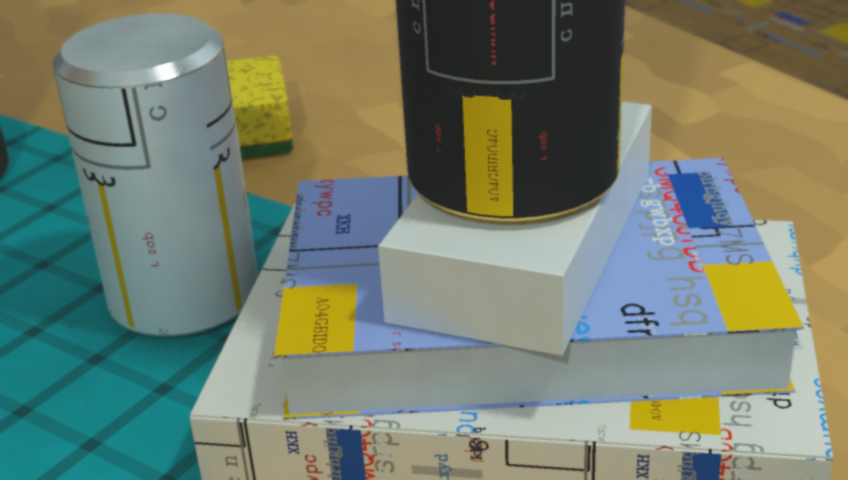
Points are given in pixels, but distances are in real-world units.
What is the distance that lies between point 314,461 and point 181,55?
160 millimetres

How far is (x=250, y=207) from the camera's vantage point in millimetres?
612

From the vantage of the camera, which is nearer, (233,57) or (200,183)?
(200,183)

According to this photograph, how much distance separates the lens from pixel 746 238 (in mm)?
454

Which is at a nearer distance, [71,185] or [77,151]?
[77,151]

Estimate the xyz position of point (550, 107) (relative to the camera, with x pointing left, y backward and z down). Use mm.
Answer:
(-39, -383, -41)

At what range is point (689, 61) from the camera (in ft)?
2.42

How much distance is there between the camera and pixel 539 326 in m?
0.40

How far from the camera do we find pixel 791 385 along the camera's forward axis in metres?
0.42

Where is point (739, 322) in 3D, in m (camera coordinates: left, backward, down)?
(-0.105, -0.410, 0.027)

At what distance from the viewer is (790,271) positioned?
19.01 inches

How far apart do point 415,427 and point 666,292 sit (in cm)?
9.8

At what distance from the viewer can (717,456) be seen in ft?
1.31

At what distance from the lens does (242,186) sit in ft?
1.68

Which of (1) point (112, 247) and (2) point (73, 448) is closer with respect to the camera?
(2) point (73, 448)

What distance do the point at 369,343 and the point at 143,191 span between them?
0.410 feet

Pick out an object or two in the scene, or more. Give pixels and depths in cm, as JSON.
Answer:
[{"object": "book", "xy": [628, 343], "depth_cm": 41.0}]

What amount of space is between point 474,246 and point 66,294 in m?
0.24
